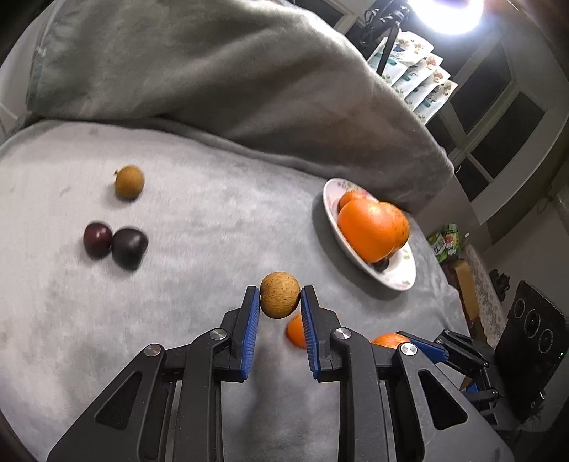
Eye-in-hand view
please estimate depth for point (418,168)
Give it in m. Tell me briefly. -> Maybe 0.394 metres.
How far away does point (197,160) sit from the point where this was shot? Give it in m. Tell me briefly. -> About 0.214 metres from the camera.
Find which of point (216,156) and point (115,174) lies farther from the camera. Tell me briefly. -> I'd go with point (216,156).
